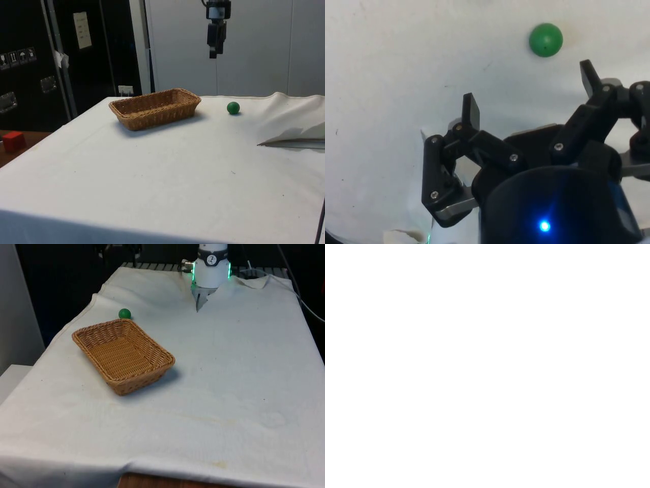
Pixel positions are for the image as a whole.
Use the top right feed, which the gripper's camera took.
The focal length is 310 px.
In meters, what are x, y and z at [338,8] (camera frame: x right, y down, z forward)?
(-0.202, -0.160, 0.421)

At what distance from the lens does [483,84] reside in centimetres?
48.6

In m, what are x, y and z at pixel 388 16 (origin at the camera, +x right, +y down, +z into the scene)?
(-0.136, -0.151, 0.425)

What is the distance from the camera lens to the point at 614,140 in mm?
539

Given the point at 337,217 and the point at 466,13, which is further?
the point at 337,217

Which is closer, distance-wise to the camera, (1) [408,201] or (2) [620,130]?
(2) [620,130]

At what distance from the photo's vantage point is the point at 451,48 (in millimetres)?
451

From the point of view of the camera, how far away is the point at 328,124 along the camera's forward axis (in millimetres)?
549

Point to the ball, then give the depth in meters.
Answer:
(546, 39), 0.398 meters

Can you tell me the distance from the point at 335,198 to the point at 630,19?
657mm

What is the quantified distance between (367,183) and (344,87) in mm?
229

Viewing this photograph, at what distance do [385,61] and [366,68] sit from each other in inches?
1.40

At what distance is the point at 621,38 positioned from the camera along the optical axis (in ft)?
1.411

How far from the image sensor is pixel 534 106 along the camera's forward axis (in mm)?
506

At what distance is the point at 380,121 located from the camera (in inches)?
21.28

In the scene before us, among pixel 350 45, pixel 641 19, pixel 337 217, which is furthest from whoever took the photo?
pixel 337 217

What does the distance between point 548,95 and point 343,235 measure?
0.618 m

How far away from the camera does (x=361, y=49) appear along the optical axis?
457 mm
